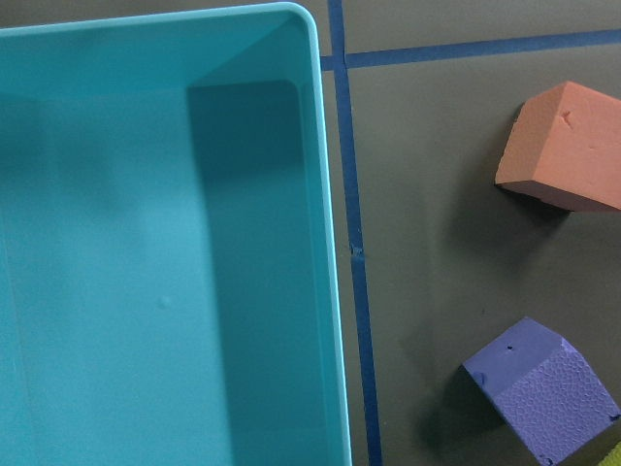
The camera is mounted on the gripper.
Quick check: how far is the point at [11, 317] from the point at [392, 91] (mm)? ~321 mm
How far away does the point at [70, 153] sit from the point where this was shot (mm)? ~320 mm
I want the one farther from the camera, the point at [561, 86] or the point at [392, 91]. the point at [392, 91]
